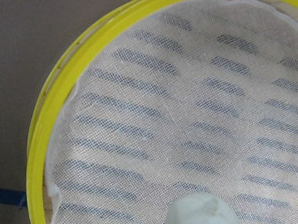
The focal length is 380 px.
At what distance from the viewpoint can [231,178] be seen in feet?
0.843

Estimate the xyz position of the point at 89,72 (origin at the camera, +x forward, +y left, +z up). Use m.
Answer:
(0.215, 0.033, 0.022)

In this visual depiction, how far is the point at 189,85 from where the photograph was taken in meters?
0.237

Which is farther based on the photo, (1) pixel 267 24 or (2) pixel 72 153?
(1) pixel 267 24

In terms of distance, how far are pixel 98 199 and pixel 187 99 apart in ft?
0.273

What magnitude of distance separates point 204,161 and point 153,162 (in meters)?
0.036

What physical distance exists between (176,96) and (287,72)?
0.081 m

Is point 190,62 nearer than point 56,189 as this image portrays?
No

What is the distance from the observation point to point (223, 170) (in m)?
0.254

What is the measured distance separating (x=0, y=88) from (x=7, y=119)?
0.019 meters

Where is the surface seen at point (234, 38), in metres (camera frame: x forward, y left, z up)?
(0.240, -0.054, 0.046)

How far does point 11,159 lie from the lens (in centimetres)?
23.9

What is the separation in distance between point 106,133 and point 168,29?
0.071 meters

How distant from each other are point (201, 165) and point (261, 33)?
9.5 cm

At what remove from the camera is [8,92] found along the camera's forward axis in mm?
233

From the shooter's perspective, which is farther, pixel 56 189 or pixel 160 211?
pixel 160 211

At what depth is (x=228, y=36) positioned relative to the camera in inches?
9.39

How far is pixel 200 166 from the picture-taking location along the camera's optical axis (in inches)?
9.82

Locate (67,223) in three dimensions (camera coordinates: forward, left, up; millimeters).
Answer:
(224, 49, -67)

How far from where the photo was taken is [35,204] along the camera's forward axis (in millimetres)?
185

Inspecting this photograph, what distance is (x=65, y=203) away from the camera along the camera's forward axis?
223 mm
